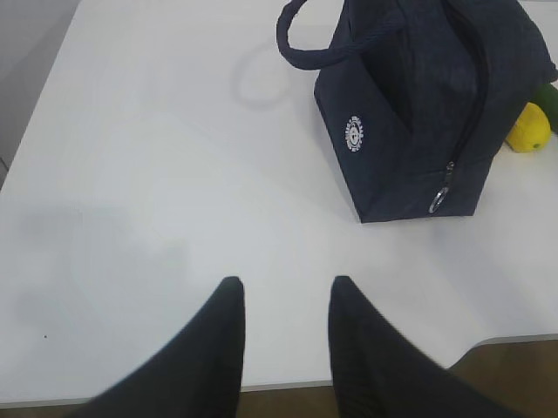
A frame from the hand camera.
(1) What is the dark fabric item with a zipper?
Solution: A bag or pouch
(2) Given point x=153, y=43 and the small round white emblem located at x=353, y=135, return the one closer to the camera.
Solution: small round white emblem located at x=353, y=135
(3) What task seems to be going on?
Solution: Possibly handling a bag on a table
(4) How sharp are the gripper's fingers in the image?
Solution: The gripper's dark fingers look blurry and out of focus.
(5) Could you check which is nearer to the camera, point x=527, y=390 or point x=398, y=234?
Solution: point x=527, y=390
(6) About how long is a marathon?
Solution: About 42.2 kilometres
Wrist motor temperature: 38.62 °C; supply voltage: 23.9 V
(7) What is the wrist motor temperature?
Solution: 38.62 °C
